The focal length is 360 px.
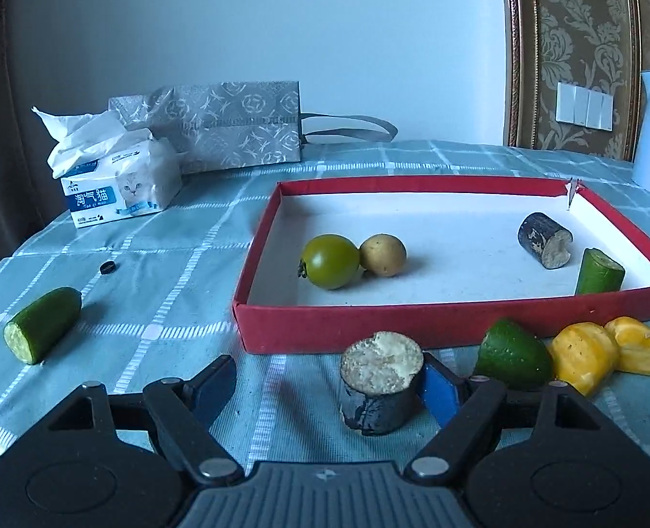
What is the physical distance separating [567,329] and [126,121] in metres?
0.55

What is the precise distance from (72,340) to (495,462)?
0.837ft

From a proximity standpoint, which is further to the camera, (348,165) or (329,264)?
(348,165)

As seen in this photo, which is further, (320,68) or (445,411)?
(320,68)

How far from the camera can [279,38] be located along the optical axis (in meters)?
0.65

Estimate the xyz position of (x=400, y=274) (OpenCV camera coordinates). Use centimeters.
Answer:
(5.2, 0.7, 24.4)

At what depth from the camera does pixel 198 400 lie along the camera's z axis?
0.324 ft

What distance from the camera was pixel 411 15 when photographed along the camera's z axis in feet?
2.00

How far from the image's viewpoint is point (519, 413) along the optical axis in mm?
83

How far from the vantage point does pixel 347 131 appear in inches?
23.42

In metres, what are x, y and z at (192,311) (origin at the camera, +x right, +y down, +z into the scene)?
(-0.087, 0.031, 0.226)

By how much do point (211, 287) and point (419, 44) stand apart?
0.68 m

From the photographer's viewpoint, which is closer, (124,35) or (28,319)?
(28,319)

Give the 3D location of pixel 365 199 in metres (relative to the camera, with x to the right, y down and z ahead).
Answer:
(0.037, -0.060, 0.332)

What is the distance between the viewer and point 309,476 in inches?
2.26

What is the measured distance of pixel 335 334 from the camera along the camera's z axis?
0.576 ft

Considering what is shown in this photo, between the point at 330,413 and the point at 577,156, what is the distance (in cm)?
68.1

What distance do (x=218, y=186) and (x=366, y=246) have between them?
28.1 centimetres

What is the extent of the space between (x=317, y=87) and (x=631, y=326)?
0.72 metres

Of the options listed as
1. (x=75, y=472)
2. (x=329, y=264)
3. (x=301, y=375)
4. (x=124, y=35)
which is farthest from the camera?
(x=124, y=35)

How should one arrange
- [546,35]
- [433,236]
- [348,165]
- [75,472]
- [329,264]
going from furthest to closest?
1. [546,35]
2. [348,165]
3. [433,236]
4. [329,264]
5. [75,472]

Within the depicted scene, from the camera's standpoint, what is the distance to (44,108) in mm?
690

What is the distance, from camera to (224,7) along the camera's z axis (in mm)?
611
